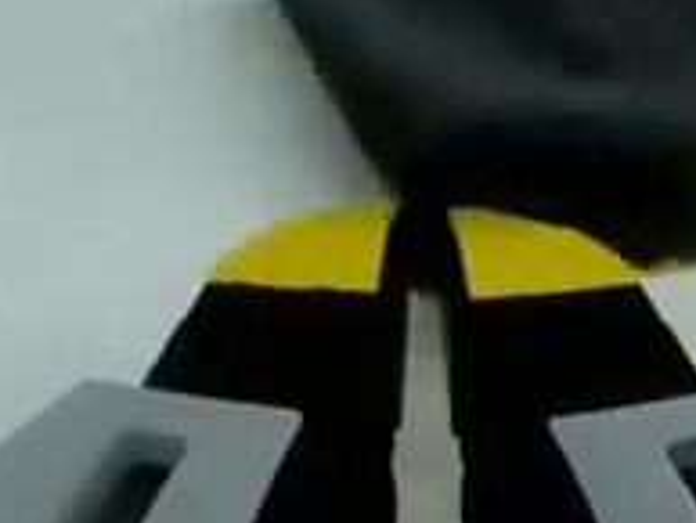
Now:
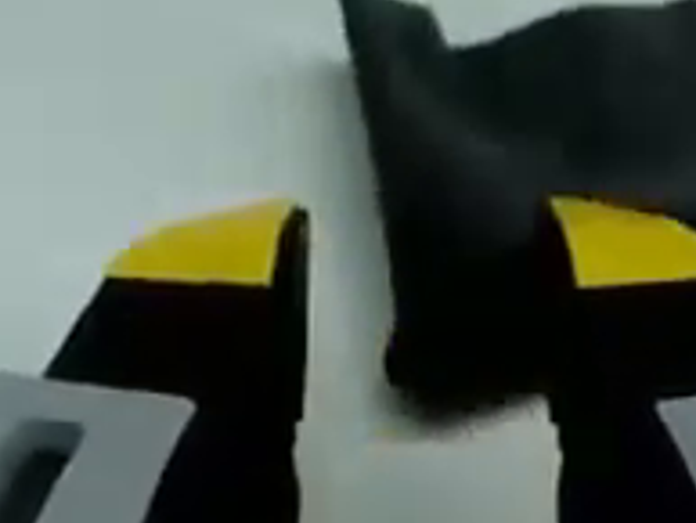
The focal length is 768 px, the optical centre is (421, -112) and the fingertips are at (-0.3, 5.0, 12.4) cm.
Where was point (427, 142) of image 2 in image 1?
[373, 60]
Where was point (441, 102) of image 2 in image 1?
[380, 16]
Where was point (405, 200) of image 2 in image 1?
[368, 116]
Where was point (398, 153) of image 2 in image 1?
[345, 73]
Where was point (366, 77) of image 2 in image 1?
[289, 3]
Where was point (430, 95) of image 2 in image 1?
[365, 11]
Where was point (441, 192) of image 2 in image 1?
[403, 107]
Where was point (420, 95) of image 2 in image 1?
[352, 13]
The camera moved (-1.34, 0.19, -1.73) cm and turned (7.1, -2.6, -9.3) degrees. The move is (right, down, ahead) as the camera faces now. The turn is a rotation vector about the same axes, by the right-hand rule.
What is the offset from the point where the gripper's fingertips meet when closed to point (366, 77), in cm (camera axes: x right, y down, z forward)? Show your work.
Match in image 1: (289, 3)
Lens distortion: small
Corrected for the turn = (289, 3) rotated by (-7.1, 2.6, 9.3) degrees = (297, 80)
Shift in x = 297 - 366 = -69 px
Pixels from centre = 297 - 421 = -124 px
Depth = (focal length · move right - pixels from centre · move ahead) / shift = (768 · (-1.34) - (-124) · (-1.73)) / (-69) = (-1029.12 - 214.52) / (-69) = -1243.64 / (-69) = 18.0 cm
Right of the camera = (x - centre x) · depth / focal length = (366 - 421) · 18.0 / 768 = -1.3 cm
Down from the camera = (y - centre y) · depth / focal length = (77 - (-112)) · 18.0 / 768 = 4.4 cm
Offset = (right, down, depth) - fingertips = (-1.3, 4.4, 18.0) - (-0.3, 5.0, 12.4) = (-1.0, -0.6, 5.6) cm
Between the fingers? no
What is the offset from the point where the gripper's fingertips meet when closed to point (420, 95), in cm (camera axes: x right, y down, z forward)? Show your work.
Match in image 1: (352, 13)
Lens distortion: small
Corrected for the turn = (352, 13) rotated by (-7.1, 2.6, 9.3) degrees = (358, 102)
Shift in x = 358 - 420 = -62 px
Pixels from centre = 358 - 421 = -63 px
Depth = (focal length · move right - pixels from centre · move ahead) / shift = (768 · (-1.34) - (-63) · (-1.73)) / (-62) = (-1029.12 - 108.99) / (-62) = -1138.11 / (-62) = 18.4 cm
Right of the camera = (x - centre x) · depth / focal length = (420 - 421) · 18.4 / 768 = 0.0 cm
Down from the camera = (y - centre y) · depth / focal length = (95 - (-112)) · 18.4 / 768 = 5.0 cm
Offset = (right, down, depth) - fingertips = (0.0, 5.0, 18.4) - (-0.3, 5.0, 12.4) = (0.3, 0.0, 6.0) cm
Between the fingers? no
